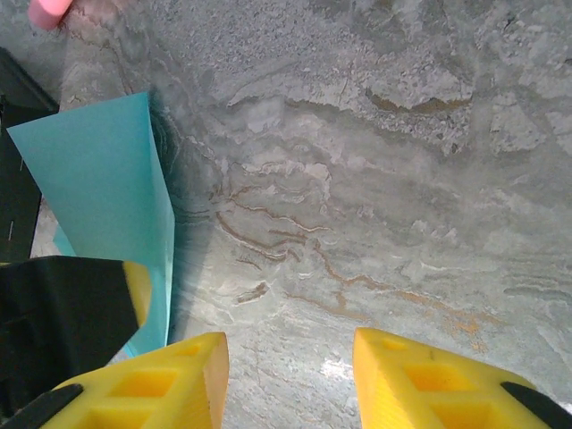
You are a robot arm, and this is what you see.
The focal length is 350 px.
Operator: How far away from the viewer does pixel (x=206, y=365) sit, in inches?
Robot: 2.9 inches
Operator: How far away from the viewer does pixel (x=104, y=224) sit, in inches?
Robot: 8.9 inches
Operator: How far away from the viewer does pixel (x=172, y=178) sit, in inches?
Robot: 8.8 inches
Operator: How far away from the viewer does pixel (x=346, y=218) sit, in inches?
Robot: 5.9 inches
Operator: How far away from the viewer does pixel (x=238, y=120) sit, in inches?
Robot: 7.3 inches
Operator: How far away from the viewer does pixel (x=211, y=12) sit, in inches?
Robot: 7.7 inches
